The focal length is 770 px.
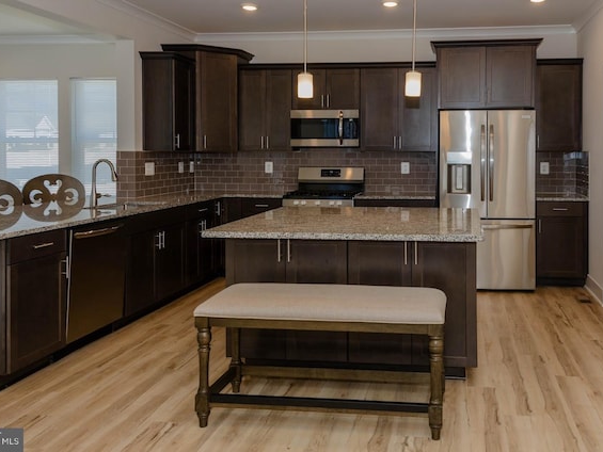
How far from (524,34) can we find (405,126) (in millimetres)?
1535

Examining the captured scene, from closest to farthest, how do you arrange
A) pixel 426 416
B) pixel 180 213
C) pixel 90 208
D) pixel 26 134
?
1. pixel 426 416
2. pixel 90 208
3. pixel 180 213
4. pixel 26 134

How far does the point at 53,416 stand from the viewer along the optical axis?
3756 millimetres

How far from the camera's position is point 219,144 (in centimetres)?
774

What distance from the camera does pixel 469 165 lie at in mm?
7201

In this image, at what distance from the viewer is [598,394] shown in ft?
13.5

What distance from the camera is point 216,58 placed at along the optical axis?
25.0ft

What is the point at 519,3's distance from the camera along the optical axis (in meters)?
6.61

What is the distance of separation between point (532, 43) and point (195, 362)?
14.7ft

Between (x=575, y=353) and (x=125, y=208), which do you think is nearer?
(x=575, y=353)

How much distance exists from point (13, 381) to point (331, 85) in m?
4.64

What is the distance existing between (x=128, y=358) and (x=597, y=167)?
4.45 meters

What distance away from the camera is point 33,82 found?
8415 millimetres

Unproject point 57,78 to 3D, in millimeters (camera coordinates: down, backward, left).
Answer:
(-1599, -8286, 2643)

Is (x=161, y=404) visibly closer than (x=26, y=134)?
Yes

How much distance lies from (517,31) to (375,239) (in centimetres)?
466

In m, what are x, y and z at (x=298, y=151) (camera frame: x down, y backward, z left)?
(-0.80, -8.34, 0.04)

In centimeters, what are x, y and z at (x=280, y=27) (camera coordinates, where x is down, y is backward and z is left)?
(-203, -785, 22)

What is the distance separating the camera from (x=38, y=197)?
6.02 m

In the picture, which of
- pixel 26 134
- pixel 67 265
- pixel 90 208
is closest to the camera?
pixel 67 265

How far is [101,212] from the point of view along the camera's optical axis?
534 cm

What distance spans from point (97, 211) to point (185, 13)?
8.21ft

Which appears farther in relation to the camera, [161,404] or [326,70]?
[326,70]
